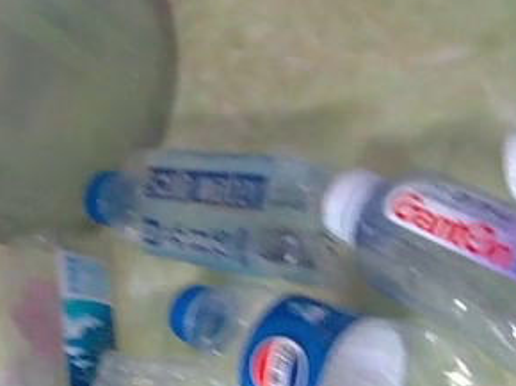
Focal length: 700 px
If a tool sweeps the blue-labelled bottle @ (237, 214) leftward in the camera image, does the blue-labelled bottle @ (237, 214) get closer to the purple label @ (467, 223)? Format: JSON
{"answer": "no"}

Facing the camera, which way do I nudge the purple label @ (467, 223) so it gets nearer the blue-labelled bottle @ (237, 214), my left or right? Format: JSON
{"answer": "right"}

In a smallest-to-largest lineup, would putting the blue-labelled bottle @ (237, 214) after the purple label @ (467, 223) be a mistake? Format: JSON
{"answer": "no"}

